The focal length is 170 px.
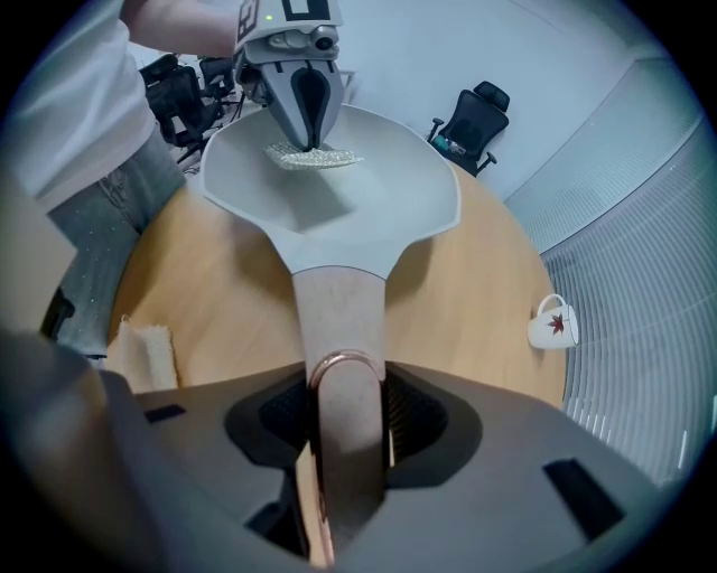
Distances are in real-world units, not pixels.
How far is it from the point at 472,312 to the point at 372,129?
35.2 cm

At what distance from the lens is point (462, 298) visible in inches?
9.41

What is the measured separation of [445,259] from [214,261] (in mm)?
336

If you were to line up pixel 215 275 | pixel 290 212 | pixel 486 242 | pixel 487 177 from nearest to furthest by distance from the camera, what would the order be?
1. pixel 215 275
2. pixel 290 212
3. pixel 486 242
4. pixel 487 177

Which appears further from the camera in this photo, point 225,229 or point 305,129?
point 225,229

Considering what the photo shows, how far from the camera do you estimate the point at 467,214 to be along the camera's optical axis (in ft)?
1.079

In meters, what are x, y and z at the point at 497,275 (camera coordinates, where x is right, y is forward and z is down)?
(0.284, 0.282, -0.010)

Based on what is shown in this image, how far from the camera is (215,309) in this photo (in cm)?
15.8

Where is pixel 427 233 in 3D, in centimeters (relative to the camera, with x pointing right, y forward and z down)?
(5.9, 13.4, -4.0)

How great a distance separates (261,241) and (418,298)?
8.67 inches

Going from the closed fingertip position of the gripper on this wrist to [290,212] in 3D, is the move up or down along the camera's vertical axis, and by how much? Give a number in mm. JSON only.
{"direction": "up", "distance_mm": 147}

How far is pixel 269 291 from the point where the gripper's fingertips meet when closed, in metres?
0.125

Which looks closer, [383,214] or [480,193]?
[383,214]

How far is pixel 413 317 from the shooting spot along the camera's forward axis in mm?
210

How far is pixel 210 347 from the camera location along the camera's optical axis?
0.143 m

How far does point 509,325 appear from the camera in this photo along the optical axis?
24.6 centimetres

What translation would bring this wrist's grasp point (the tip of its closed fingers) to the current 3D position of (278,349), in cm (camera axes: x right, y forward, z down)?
(-7.6, 5.4, 2.0)

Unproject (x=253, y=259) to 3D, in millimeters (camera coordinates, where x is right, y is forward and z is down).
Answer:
(-127, 187, -27)

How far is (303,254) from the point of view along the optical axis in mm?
104

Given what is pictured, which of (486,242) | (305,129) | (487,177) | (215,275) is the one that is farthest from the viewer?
(487,177)

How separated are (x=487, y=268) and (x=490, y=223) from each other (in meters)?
0.159

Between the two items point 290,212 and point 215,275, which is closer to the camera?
point 215,275

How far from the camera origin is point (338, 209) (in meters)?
0.232

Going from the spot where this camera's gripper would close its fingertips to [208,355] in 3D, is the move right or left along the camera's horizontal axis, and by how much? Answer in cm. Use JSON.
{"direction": "left", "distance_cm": 15.6}

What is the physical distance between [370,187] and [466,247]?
20.9 cm

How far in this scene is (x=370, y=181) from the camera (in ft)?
0.870

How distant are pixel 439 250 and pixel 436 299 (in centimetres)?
8.8
